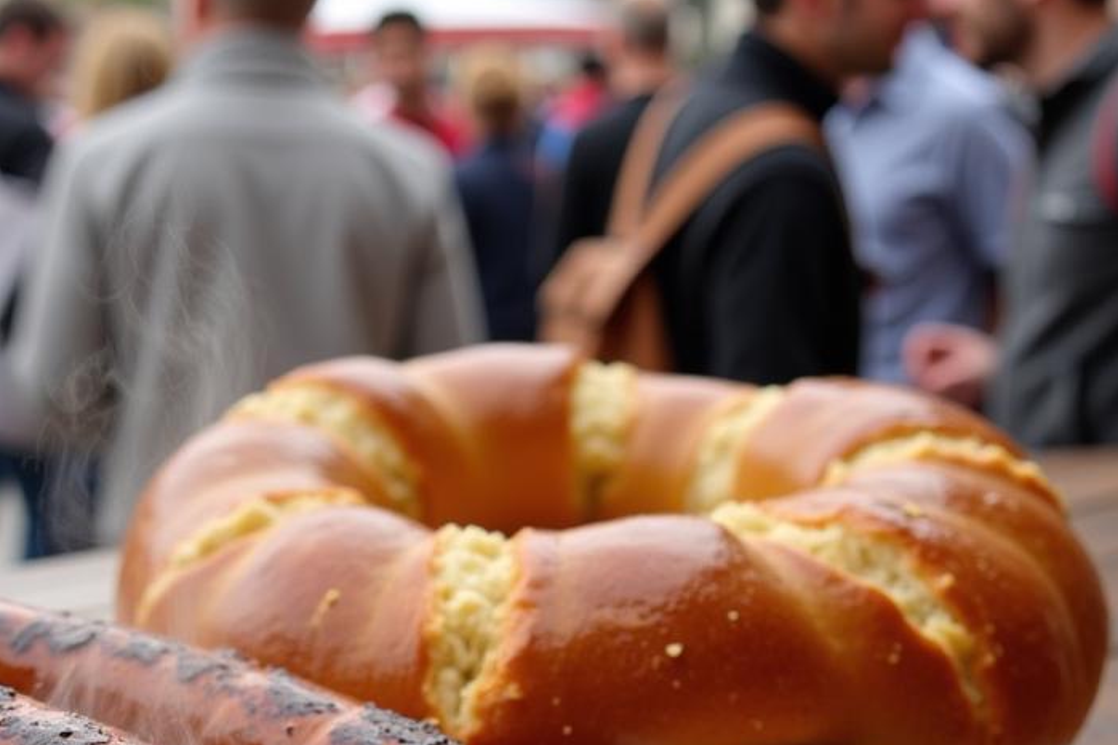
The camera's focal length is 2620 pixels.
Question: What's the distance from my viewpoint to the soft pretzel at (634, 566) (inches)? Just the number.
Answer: 18.2

